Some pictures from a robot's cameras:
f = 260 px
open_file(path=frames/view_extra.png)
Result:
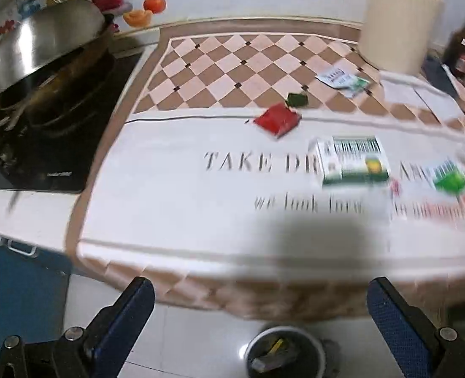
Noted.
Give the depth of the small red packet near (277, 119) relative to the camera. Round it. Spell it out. Thirty-eight centimetres
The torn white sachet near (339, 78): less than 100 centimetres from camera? Yes
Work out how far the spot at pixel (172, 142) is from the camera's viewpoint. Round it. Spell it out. Thirty-nine centimetres
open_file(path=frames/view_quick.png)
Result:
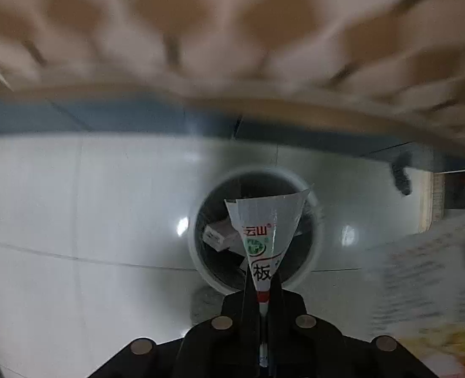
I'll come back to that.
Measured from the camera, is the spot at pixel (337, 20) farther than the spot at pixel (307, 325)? Yes
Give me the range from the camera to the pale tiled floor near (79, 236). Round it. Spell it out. Sixty-eight centimetres
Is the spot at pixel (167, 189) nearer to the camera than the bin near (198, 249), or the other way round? The bin near (198, 249)
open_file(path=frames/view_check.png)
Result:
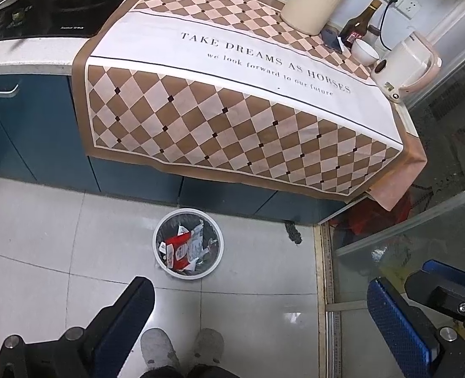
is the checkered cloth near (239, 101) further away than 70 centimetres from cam No
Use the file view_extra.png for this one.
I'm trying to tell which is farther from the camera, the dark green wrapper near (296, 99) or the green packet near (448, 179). The dark green wrapper
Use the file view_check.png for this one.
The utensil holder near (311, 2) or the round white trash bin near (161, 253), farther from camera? The round white trash bin
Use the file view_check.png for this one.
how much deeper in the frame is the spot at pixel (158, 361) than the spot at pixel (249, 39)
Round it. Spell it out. Nineteen centimetres
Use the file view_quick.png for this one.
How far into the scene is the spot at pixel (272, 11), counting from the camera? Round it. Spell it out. Ten centimetres
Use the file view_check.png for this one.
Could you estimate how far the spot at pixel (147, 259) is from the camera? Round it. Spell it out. One hundred four centimetres
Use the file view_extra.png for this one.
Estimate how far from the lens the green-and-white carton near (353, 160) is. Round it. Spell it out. Thirty-three centimetres
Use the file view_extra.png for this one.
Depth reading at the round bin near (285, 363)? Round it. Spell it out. Seventy-five centimetres
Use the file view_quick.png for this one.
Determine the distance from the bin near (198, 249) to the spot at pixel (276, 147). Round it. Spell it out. Forty centimetres
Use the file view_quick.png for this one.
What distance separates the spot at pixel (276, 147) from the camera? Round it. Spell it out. Seventy-three centimetres
